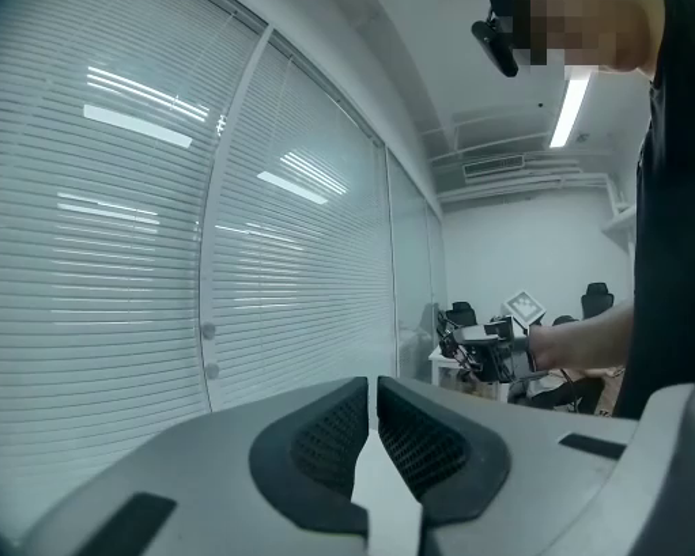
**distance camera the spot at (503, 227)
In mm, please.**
2956 mm

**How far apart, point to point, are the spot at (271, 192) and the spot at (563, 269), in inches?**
166.0 in

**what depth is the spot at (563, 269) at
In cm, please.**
235.1 cm

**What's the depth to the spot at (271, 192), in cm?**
68.3 cm

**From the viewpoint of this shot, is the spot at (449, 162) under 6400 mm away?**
Yes

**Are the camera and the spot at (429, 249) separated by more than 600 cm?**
No

